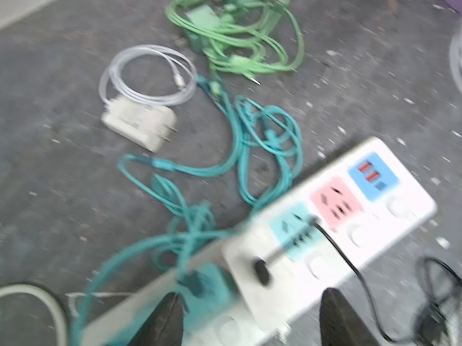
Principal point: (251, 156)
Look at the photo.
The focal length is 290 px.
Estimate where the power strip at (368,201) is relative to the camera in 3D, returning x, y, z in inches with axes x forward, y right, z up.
(9.8, 3.9, -1.8)
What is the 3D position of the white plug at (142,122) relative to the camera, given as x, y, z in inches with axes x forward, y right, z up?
(11.8, -4.5, 0.9)
